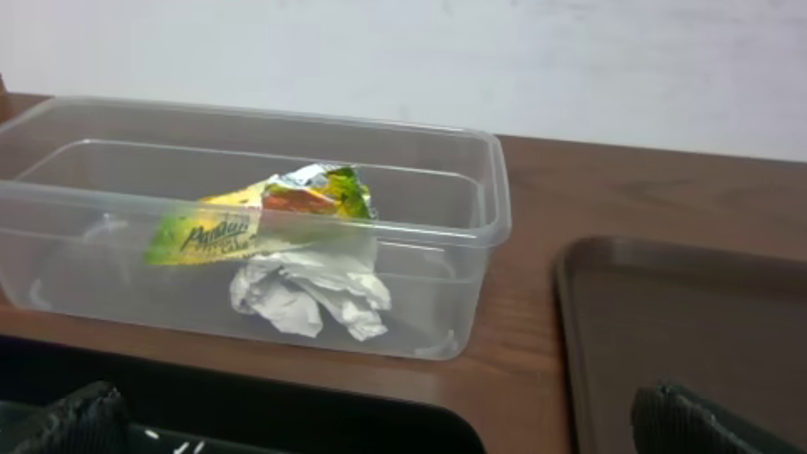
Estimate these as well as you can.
**Question:** How much does the wrist need to advance for the fingertips to be even with the snack wrapper near (231, 232)? Roughly is fine.
**Answer:** ~18 centimeters

**Question:** Relative to my fingertips, how far to the side is the snack wrapper near (231, 232)? Roughly is fine.
**Answer:** 8 centimeters to the left

